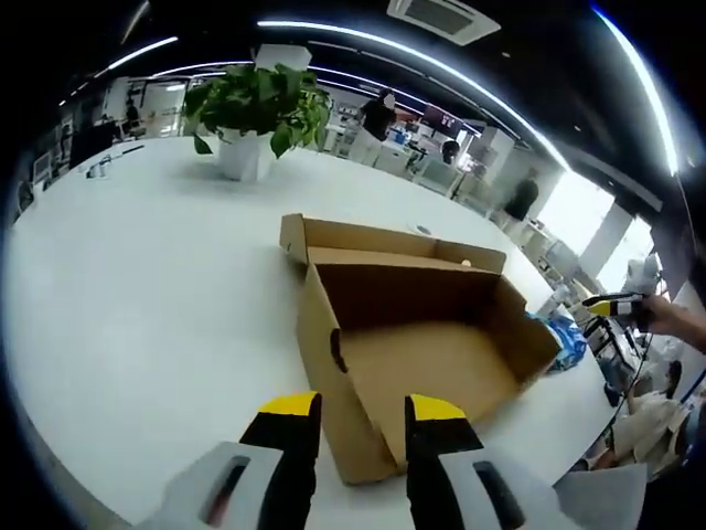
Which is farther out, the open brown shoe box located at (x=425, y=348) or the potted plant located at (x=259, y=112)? The potted plant
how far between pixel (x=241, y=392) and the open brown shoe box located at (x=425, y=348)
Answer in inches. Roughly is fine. 8 inches
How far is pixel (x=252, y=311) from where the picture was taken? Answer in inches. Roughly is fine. 9 inches
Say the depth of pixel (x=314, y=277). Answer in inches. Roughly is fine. 6 inches
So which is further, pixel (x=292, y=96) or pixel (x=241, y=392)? Pixel (x=292, y=96)
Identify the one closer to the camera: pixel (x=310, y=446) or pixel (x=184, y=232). Pixel (x=310, y=446)
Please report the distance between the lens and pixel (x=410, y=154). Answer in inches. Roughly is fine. 108 inches
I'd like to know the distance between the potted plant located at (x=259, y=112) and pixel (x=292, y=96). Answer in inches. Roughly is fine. 3 inches
